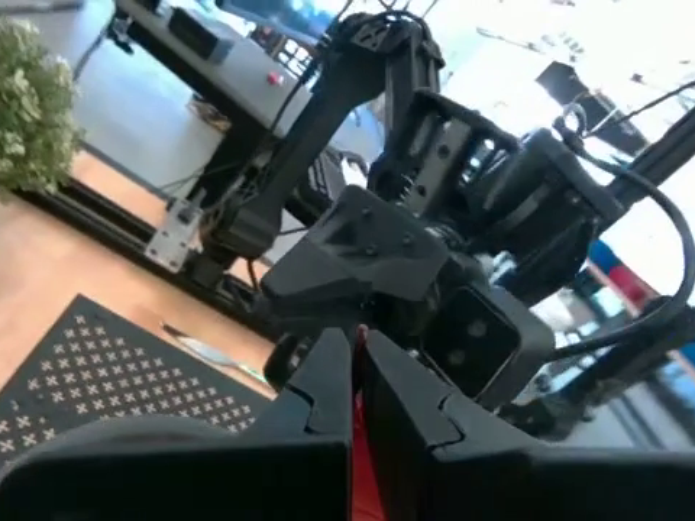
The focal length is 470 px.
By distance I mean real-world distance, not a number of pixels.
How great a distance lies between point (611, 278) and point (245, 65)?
3.92 m

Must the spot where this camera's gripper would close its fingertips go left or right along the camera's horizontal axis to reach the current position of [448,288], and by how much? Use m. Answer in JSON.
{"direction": "right", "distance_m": 0.046}

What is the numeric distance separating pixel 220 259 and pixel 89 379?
352mm

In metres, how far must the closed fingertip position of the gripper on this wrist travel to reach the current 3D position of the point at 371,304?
0.11

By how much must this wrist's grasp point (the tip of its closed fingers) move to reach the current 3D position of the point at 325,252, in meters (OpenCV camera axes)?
(-0.011, -0.023, 0.076)

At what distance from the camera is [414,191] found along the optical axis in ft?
0.80

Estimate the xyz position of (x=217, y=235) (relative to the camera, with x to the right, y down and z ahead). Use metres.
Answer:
(-0.170, -0.033, 0.600)

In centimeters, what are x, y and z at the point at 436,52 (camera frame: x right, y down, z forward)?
(8.4, -19.8, 45.5)

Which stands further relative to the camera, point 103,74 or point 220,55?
point 103,74

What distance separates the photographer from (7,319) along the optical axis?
0.42 meters

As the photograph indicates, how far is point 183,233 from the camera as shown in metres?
0.68

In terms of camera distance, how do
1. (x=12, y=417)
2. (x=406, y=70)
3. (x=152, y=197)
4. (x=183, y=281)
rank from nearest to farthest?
(x=12, y=417) < (x=406, y=70) < (x=183, y=281) < (x=152, y=197)

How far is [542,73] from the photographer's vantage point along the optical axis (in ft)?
14.56

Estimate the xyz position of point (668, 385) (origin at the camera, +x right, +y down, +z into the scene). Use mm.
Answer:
(2426, 952, 3710)

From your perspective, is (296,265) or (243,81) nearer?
(296,265)

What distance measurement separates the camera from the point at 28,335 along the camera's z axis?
42.7 centimetres

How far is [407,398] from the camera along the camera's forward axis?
7.3 cm

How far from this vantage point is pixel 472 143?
0.23 m

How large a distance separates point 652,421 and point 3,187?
436.4 cm

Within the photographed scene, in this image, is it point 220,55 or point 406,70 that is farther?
point 220,55

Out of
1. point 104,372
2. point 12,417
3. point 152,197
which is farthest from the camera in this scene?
point 152,197

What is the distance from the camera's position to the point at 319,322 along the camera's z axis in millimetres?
187

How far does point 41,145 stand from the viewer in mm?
410

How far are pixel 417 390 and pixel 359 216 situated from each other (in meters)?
0.15

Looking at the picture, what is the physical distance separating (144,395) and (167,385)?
0.070 ft

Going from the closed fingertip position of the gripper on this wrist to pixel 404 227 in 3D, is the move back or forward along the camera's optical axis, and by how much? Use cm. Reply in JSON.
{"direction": "forward", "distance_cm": 10.2}

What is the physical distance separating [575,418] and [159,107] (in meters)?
3.06
